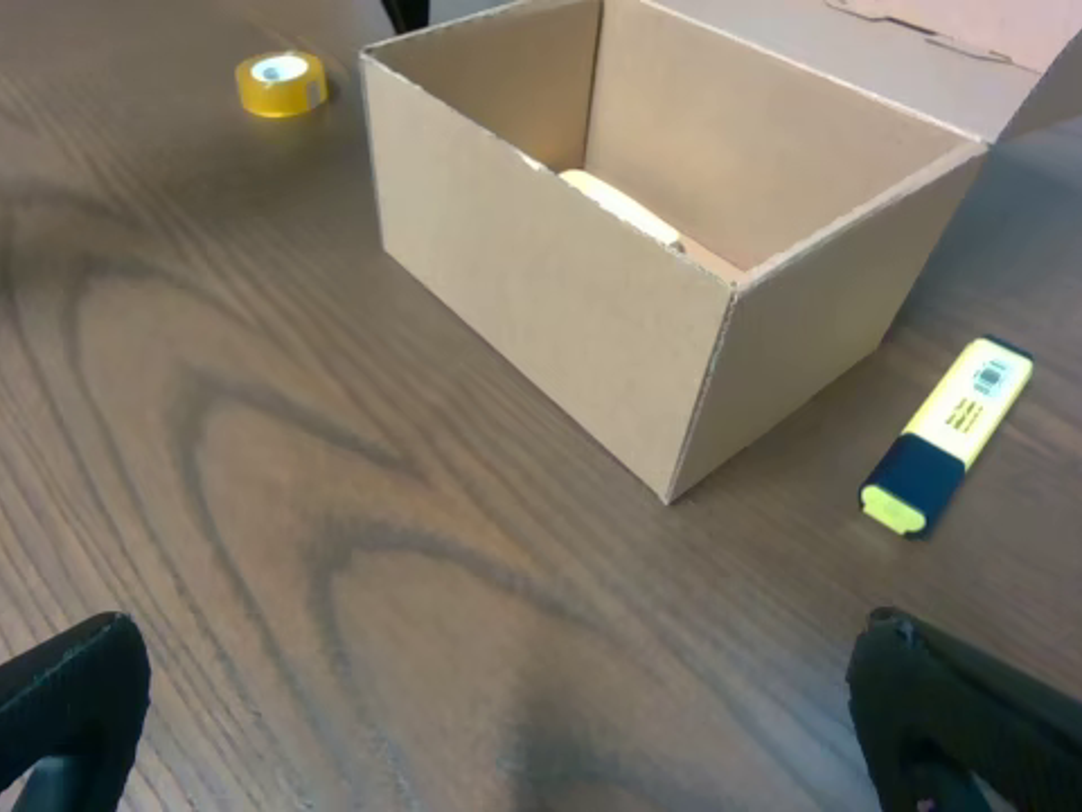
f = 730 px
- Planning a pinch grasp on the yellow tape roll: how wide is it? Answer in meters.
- It's about 0.055 metres across.
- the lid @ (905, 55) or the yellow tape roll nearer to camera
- the lid
